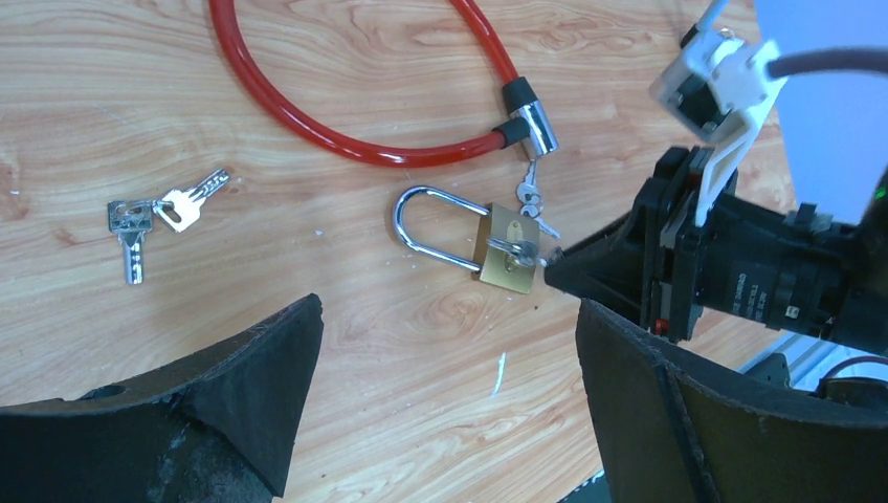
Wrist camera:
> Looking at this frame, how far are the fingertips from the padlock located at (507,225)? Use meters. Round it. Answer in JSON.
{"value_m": 0.18}
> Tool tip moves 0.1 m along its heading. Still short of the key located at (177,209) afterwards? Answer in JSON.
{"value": false}
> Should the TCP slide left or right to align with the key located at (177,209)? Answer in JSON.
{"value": "left"}
